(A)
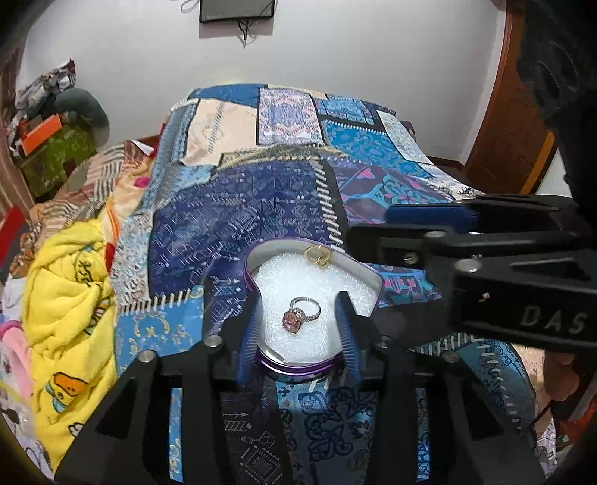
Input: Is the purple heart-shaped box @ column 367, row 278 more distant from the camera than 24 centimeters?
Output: no
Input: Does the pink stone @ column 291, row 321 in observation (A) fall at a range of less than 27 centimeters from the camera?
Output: yes
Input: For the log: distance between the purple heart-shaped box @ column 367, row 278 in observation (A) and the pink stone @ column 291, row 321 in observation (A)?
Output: 6.5 centimeters
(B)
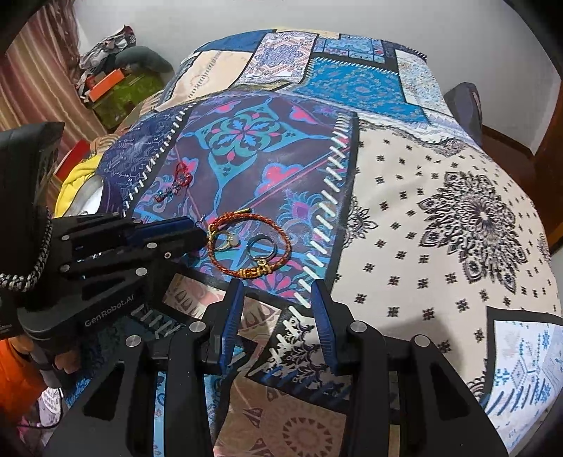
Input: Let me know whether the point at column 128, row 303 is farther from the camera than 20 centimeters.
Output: no
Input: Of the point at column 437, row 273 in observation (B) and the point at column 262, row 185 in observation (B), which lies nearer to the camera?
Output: the point at column 437, row 273 in observation (B)
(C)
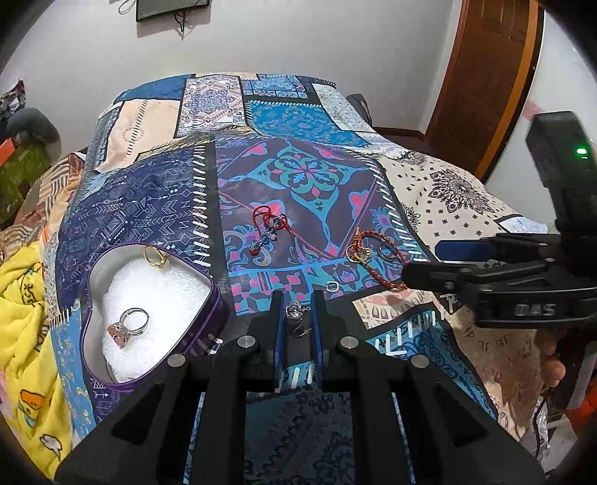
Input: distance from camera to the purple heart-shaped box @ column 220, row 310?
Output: 13.0 centimeters
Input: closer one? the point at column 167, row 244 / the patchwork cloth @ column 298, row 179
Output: the point at column 167, row 244
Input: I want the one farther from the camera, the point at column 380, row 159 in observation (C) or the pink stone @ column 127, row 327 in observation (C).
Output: the point at column 380, row 159 in observation (C)
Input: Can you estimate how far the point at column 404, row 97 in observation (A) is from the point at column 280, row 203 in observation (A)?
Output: 164.3 centimeters
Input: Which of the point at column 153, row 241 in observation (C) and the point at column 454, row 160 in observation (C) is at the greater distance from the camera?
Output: the point at column 454, row 160 in observation (C)
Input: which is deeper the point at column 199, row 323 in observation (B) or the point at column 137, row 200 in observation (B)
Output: the point at column 137, row 200 in observation (B)
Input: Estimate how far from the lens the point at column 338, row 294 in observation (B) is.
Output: 12.5 centimeters
